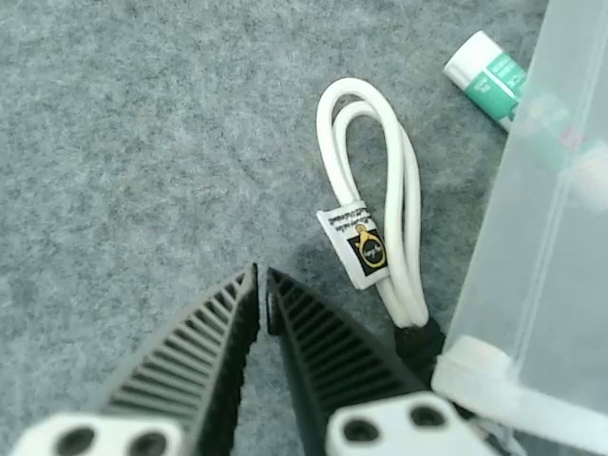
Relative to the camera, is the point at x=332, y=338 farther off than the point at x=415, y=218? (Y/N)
N
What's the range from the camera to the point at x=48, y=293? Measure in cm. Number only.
17.1
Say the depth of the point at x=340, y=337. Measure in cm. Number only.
9.9
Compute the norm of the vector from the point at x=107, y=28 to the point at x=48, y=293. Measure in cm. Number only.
12.1
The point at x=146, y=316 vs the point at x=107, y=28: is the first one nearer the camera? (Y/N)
Y
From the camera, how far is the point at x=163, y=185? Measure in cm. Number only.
18.1
